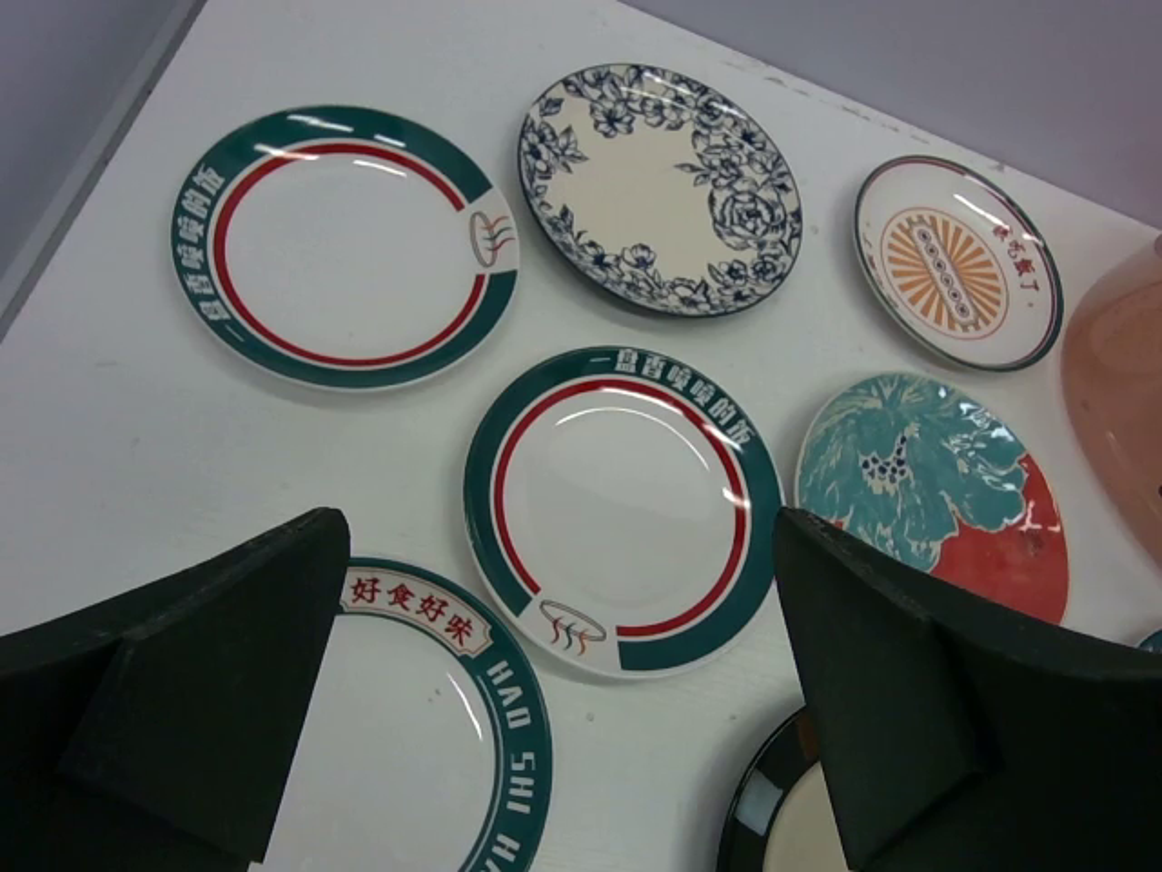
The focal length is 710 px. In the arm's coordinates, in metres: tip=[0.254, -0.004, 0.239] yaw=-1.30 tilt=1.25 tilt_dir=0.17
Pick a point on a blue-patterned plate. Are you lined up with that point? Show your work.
Blue-patterned plate: at (650, 180)
Where the gripper would land if lowered vertically: (452, 633)
Error right in the picture: about 0.126 m
Error up in the picture: about 0.327 m
Picture right, in the arm's axes = (cos(yaw), sin(yaw)) = (cos(-1.30), sin(-1.30)) = (0.267, -0.964)
Picture up, in the arm's axes = (-sin(yaw), cos(yaw)) = (0.964, 0.267)
Move = error right * picture right + error up * picture up = 0.126 * (0.267, -0.964) + 0.327 * (0.964, 0.267) = (0.349, -0.034) m
New position = tip + move = (0.254, -0.004) + (0.349, -0.034) = (0.603, -0.038) m
Length of the move = sqrt(0.349^2 + (-0.034)^2) = 0.351 m
Lined up (within 0.02 m)? 0.351 >= 0.02, so no
